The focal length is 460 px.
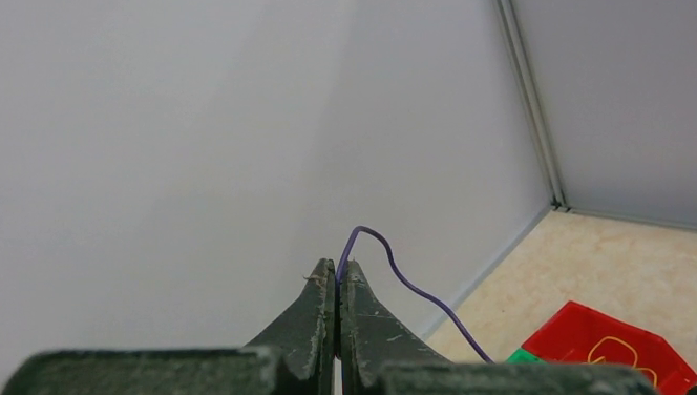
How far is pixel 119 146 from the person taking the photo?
59.2cm

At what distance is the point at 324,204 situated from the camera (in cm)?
76.8

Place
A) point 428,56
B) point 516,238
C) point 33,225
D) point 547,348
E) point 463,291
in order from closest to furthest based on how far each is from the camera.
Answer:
point 33,225
point 547,348
point 428,56
point 463,291
point 516,238

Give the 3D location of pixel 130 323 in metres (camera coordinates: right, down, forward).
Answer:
(-0.305, 0.176, 0.620)

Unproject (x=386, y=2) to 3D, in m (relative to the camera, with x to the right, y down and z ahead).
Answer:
(0.066, -0.335, 0.793)

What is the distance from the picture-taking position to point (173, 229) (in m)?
0.64

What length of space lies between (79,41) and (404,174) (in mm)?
551

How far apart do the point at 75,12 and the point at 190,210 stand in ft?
0.94

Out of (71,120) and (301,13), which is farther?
(301,13)

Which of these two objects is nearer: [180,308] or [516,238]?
[180,308]

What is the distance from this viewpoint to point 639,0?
0.76 meters

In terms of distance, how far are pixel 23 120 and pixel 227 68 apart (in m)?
0.27

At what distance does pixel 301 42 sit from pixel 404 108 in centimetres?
22.8

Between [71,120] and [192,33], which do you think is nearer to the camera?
[71,120]

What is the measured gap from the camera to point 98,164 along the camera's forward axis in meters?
0.58

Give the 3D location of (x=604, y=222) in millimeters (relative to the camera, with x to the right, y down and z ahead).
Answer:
(540, 52, 962)

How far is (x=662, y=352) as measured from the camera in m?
0.59

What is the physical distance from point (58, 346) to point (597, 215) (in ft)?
3.35

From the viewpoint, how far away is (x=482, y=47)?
929 mm

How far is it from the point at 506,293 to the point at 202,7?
2.444ft

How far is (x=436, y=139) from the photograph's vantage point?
0.89 metres

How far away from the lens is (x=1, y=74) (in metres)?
0.52

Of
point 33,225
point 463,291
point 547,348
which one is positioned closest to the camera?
point 33,225
